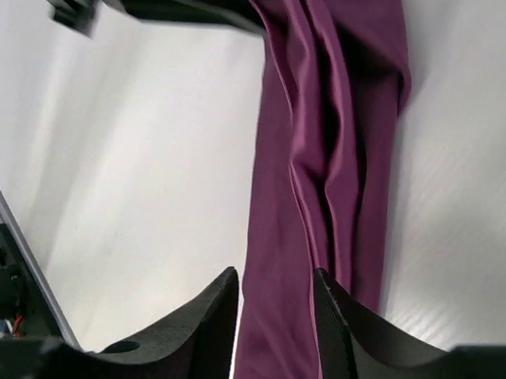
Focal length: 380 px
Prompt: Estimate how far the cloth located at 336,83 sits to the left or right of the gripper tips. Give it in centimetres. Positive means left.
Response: -2.7

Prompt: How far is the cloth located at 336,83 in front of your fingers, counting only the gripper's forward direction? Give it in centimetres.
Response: 7.9

